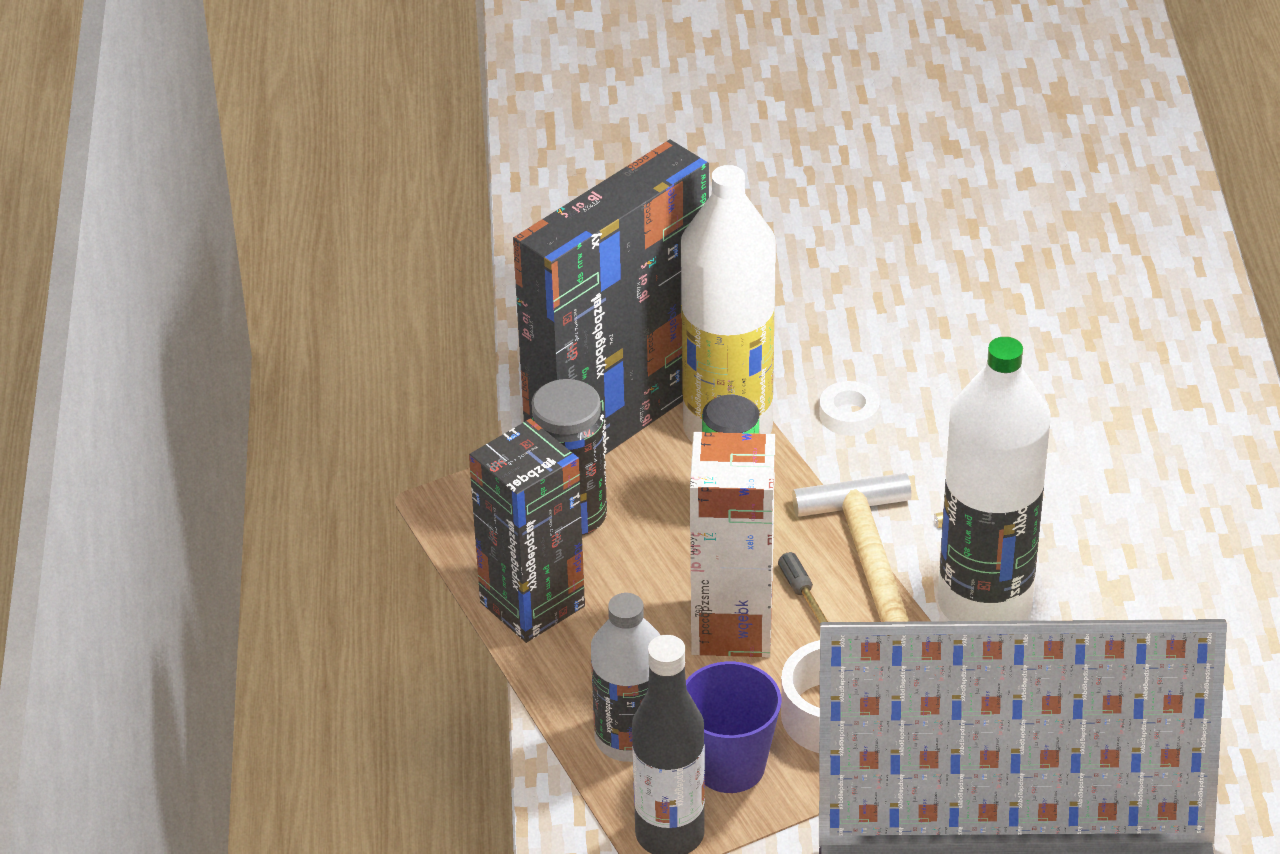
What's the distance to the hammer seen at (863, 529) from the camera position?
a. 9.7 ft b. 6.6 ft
a
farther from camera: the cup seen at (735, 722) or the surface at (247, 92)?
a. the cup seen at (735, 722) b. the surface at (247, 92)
b
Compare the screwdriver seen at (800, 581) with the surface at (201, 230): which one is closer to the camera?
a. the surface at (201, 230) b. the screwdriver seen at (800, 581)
b
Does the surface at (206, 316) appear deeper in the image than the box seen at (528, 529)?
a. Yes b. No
a
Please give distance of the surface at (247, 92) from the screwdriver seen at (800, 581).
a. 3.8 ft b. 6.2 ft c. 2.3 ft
b
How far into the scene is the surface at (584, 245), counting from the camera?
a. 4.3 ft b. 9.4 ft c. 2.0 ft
b
